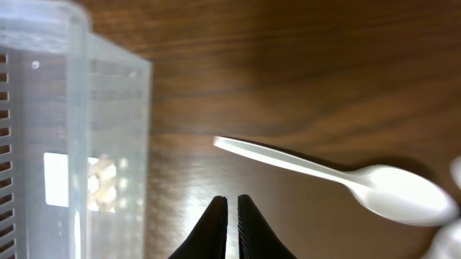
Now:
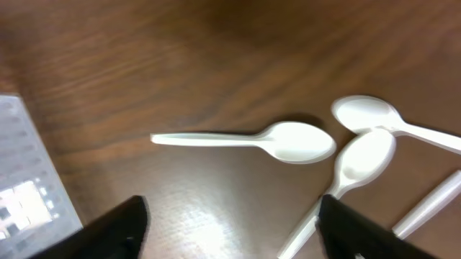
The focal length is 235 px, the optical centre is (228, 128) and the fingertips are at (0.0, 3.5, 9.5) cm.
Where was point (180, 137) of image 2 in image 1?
[249, 149]
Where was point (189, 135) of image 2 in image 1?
[261, 148]
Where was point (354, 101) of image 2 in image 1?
out of view
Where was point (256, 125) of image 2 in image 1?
[350, 159]
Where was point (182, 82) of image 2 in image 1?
[274, 81]
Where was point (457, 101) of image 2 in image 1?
out of view
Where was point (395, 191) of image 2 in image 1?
out of view
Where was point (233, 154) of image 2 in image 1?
[312, 184]
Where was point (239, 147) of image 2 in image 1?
[322, 179]
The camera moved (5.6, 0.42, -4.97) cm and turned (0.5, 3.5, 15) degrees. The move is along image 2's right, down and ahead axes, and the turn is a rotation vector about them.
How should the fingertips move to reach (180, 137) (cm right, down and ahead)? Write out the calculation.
Same point in image 1: (249, 149)
Lens distortion: small
Without the rotation = (249, 149) rotated by (-0.5, -3.5, -15) degrees = (240, 147)
Parallax in x = 240 - 180 = 60 px
Pixels from centre = 240 - 228 = 12 px
Depth = (focal length * move right - pixels from centre * move ahead) / parallax = (235 * 5.6 - 12 * (-4.97)) / 60 = (1316 - (-59.64)) / 60 = 1375.64 / 60 = 22.9 cm
Right of the camera = (x - centre x) * depth / focal length = (180 - 228) * 22.9 / 235 = -4.7 cm
Down from the camera = (y - centre y) * depth / focal length = (137 - 128) * 22.9 / 235 = 0.9 cm
Offset = (right, down, depth) - fingertips = (-4.7, 0.9, 22.9) - (0.0, 3.5, 9.5) = (-4.7, -2.6, 13.4) cm
Is that point where the fingertips would close? no
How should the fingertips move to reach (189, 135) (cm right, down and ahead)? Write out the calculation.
Same point in image 1: (261, 148)
Lens distortion: small
Without the rotation = (261, 148) rotated by (-0.5, -3.5, -15) degrees = (251, 143)
Parallax in x = 251 - 189 = 62 px
Pixels from centre = 251 - 228 = 23 px
Depth = (focal length * move right - pixels from centre * move ahead) / parallax = (235 * 5.6 - 23 * (-4.97)) / 62 = (1316 - (-114.31)) / 62 = 1430.31 / 62 = 23.1 cm
Right of the camera = (x - centre x) * depth / focal length = (189 - 228) * 23.1 / 235 = -3.8 cm
Down from the camera = (y - centre y) * depth / focal length = (135 - 128) * 23.1 / 235 = 0.7 cm
Offset = (right, down, depth) - fingertips = (-3.8, 0.7, 23.1) - (0.0, 3.5, 9.5) = (-3.8, -2.8, 13.6) cm
Is that point where the fingertips would close? no
